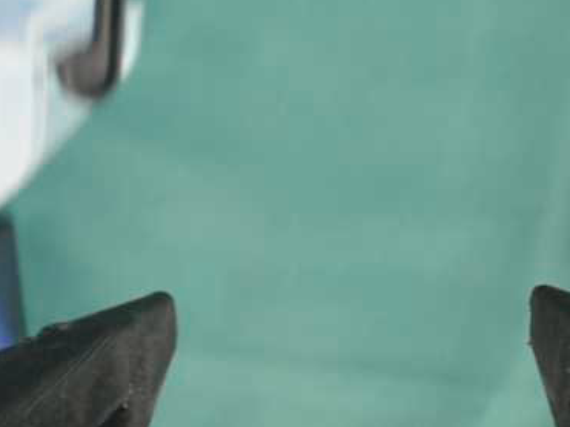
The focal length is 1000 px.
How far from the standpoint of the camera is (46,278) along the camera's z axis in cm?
44.8

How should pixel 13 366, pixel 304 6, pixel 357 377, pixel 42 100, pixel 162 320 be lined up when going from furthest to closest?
pixel 357 377 → pixel 304 6 → pixel 42 100 → pixel 162 320 → pixel 13 366

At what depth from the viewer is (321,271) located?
1.440 feet

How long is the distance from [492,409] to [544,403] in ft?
0.079

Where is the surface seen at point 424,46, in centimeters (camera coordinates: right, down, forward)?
(5.7, -6.7, 40.6)

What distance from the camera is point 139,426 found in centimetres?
14.6

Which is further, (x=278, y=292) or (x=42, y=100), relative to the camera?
(x=278, y=292)

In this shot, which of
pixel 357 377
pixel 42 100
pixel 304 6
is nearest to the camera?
pixel 42 100

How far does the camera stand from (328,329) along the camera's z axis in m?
0.447

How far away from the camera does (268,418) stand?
463 millimetres

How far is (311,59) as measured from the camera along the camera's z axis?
0.411m

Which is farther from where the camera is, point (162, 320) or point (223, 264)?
point (223, 264)

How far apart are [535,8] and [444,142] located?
0.211ft

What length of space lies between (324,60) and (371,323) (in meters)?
0.118

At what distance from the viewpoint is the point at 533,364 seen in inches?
17.53

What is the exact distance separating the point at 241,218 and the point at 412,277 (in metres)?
0.079

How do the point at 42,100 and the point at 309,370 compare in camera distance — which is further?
the point at 309,370

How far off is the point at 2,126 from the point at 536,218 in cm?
24.4

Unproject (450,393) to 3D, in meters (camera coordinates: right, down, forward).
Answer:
(0.076, 0.083, 0.452)

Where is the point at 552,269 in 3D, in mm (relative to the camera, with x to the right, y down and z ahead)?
(117, 24, 431)

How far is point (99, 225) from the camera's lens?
43.9 centimetres

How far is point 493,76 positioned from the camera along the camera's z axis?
1.338 ft
